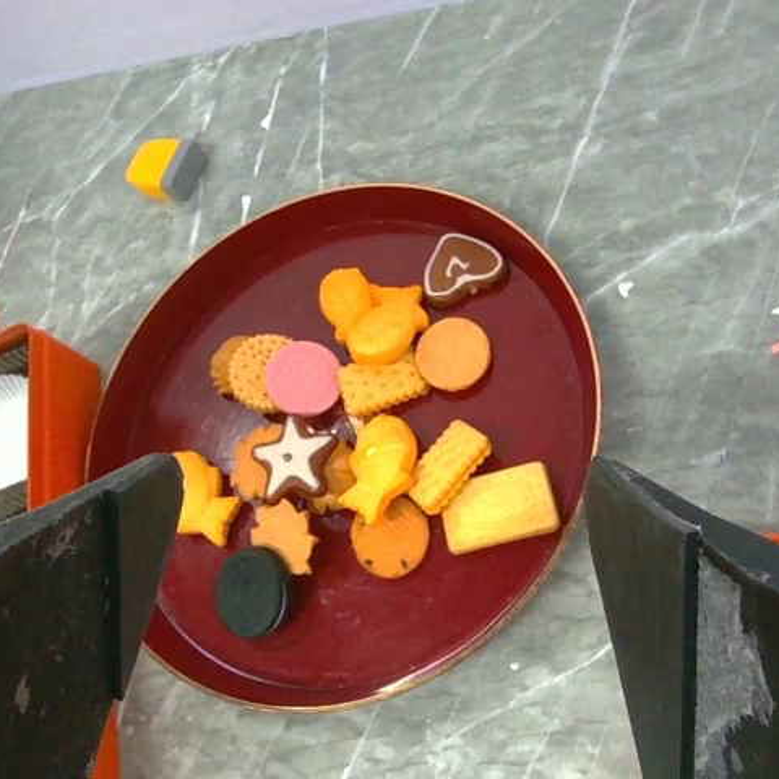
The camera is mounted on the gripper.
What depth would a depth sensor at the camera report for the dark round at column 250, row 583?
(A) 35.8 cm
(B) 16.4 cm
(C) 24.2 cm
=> A
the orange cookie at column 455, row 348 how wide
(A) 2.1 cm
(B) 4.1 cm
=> B
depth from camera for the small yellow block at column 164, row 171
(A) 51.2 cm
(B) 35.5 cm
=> A
